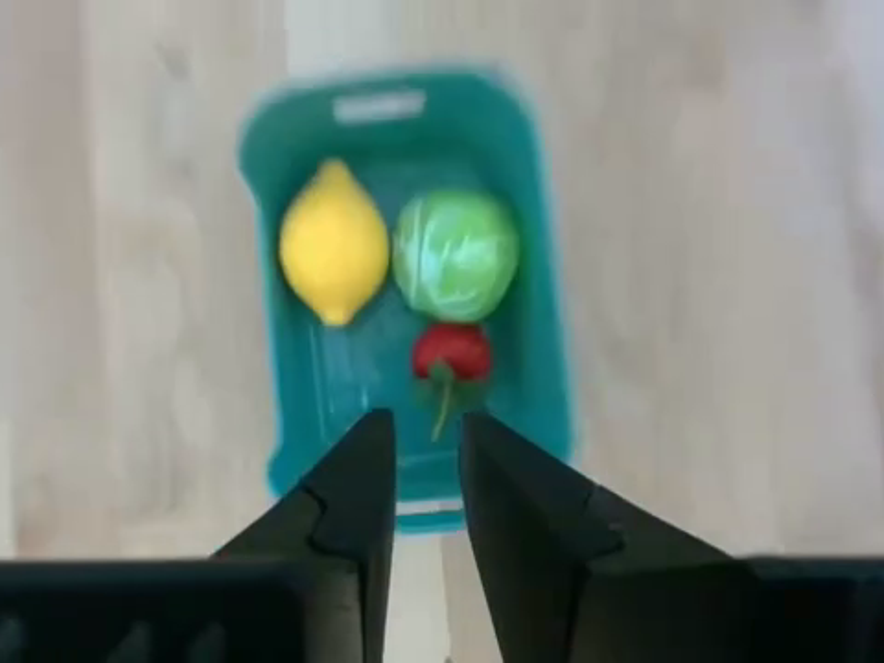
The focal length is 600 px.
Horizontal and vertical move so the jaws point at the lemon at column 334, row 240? The alignment correction needed for the lemon at column 334, row 240 in the gripper frame is 1.0 inches left and 0.7 inches up.
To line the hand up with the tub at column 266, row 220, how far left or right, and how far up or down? To face the tub at column 266, row 220 head-on, the hand should translate 2.0 inches left and 0.9 inches up.
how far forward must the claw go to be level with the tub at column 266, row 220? Looking down the gripper's axis, the fingertips are behind the tub at column 266, row 220 by 4.5 inches.
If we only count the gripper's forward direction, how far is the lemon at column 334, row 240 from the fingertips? In the gripper's forward direction, the gap from the tips to the lemon at column 334, row 240 measures 4.0 inches.
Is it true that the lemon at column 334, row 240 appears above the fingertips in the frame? Yes.
